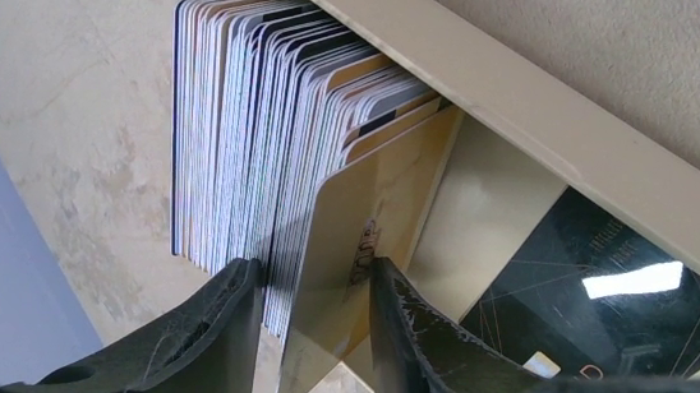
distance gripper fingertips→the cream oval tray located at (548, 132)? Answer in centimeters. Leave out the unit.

7.1

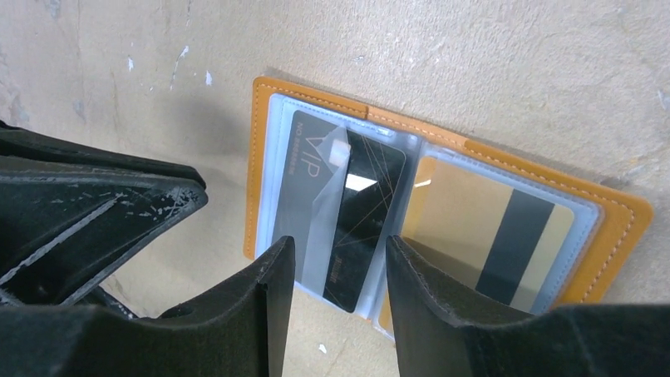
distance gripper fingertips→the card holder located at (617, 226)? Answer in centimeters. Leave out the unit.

9.6

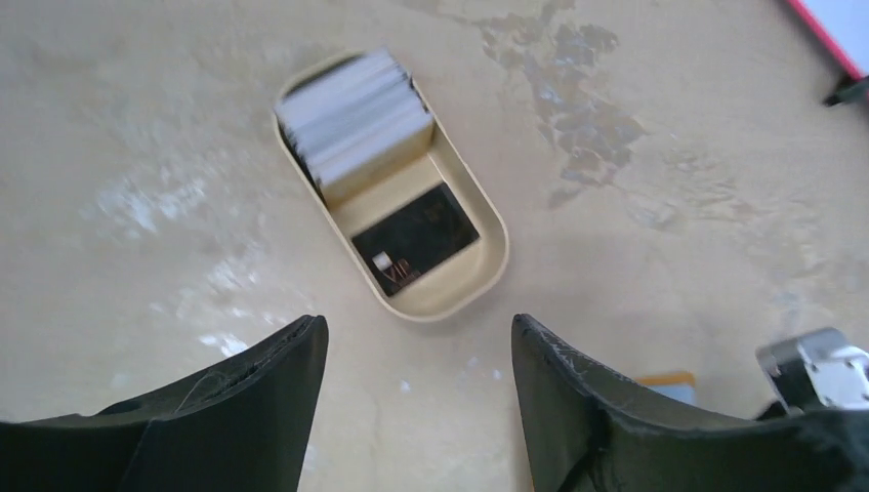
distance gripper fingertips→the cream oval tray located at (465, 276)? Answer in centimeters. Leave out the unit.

19.7

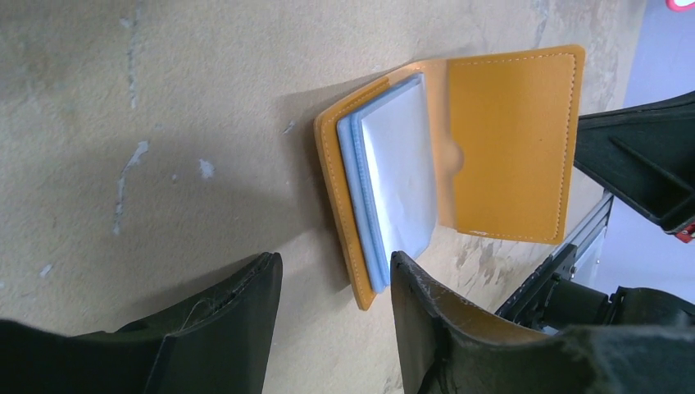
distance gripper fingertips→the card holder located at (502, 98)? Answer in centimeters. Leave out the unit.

11.5

